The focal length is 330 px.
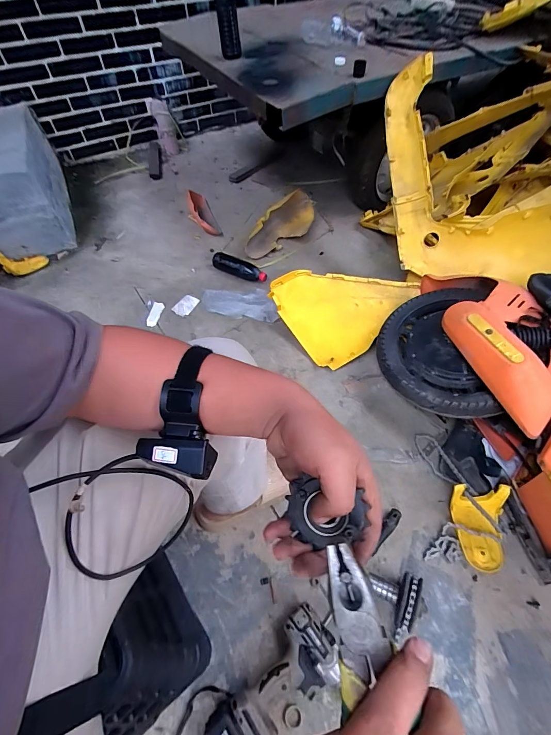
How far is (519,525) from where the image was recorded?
69.7 centimetres

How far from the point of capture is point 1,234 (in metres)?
1.232

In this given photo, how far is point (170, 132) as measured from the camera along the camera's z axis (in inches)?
68.38

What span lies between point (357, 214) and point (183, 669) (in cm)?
157.4

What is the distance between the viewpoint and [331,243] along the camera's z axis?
137.0 centimetres

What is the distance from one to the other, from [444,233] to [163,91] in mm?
1586

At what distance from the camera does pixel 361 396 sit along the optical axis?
949 mm

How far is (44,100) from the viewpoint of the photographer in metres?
1.457

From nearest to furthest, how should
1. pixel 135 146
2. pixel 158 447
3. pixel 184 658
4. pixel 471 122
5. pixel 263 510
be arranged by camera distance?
pixel 158 447 < pixel 184 658 < pixel 263 510 < pixel 471 122 < pixel 135 146

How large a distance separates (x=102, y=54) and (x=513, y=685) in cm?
231.4

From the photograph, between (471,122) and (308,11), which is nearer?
(471,122)

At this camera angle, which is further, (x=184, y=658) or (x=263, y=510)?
(x=263, y=510)

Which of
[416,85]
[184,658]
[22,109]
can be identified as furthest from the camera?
[22,109]

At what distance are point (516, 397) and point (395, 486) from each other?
32.9cm

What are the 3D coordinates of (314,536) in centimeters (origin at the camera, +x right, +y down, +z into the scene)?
(3.0, 13.2, 25.9)

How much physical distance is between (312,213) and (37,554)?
1411 mm

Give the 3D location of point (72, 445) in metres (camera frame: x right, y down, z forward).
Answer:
(-0.216, 0.083, 0.352)

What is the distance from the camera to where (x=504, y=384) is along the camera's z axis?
679 mm

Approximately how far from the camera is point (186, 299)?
1.186 metres

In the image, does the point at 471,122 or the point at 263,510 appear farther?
the point at 471,122

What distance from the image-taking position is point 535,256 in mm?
892

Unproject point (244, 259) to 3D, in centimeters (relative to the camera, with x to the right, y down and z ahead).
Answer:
(-11.8, -41.5, 127.9)

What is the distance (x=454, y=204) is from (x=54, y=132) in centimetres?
175.3
